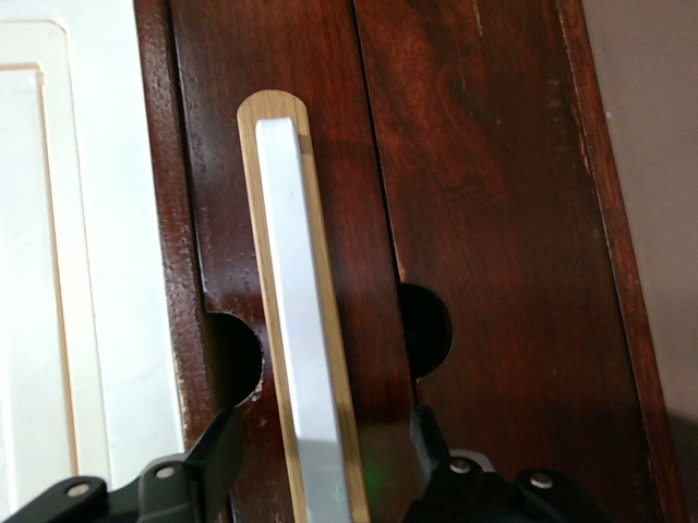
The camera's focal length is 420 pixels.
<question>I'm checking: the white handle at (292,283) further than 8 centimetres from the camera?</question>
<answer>Yes</answer>
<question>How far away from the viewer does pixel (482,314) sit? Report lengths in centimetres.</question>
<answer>It's 18.5 centimetres away.</answer>
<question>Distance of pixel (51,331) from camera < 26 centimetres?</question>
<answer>Yes</answer>
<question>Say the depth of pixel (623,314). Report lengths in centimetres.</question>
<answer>19.2 centimetres from the camera.</answer>
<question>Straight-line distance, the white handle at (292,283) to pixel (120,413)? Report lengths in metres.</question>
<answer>~0.091 metres</answer>
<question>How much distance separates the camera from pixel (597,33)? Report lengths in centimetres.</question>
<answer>Roughly 19.5 centimetres.</answer>
